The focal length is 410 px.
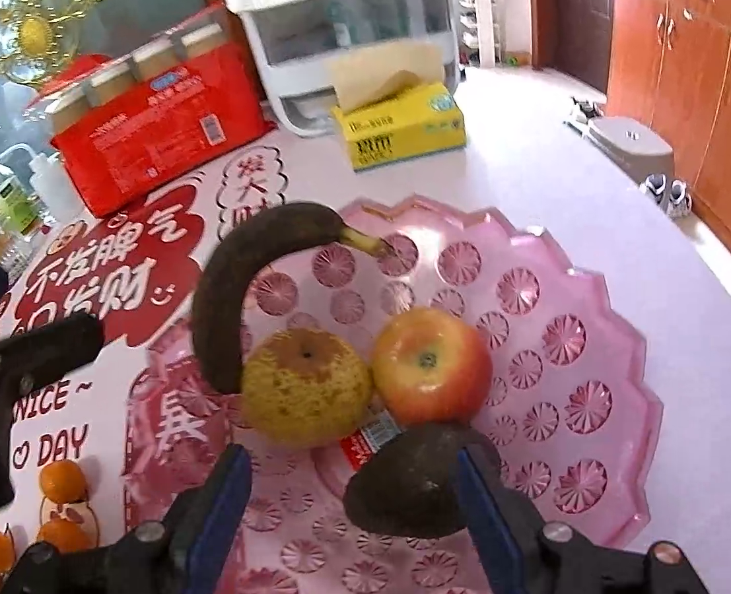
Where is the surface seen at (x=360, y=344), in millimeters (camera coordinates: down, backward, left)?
(32, -270, 4)

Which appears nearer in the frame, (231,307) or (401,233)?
(231,307)

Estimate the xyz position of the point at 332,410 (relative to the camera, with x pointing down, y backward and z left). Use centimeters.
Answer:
(5.7, -19.5, 1.6)

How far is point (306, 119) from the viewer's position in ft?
1.610

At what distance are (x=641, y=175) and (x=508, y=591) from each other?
52.75 inches

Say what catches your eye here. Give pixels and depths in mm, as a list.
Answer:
- red apple [430,367]: 201 mm
- yellow tissue box [404,130]: 403 mm
- yellow speckled pear [308,387]: 194 mm
- dark overripe banana [219,301]: 221 mm
- dark avocado [404,480]: 167 mm
- pink plastic tray [549,341]: 217 mm

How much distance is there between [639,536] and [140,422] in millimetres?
296

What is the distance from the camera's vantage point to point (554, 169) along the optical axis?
0.390 meters

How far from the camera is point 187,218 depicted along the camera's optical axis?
17.37 inches

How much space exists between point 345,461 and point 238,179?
380mm

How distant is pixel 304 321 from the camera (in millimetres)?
271

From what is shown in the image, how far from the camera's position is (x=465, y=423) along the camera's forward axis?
20.2cm

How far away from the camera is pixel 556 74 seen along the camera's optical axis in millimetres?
2457

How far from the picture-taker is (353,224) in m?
0.268

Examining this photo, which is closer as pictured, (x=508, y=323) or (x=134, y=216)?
(x=508, y=323)

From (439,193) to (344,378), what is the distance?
24.8 centimetres

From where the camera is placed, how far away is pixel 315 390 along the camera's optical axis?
0.194 meters

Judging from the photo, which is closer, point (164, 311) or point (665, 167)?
point (164, 311)
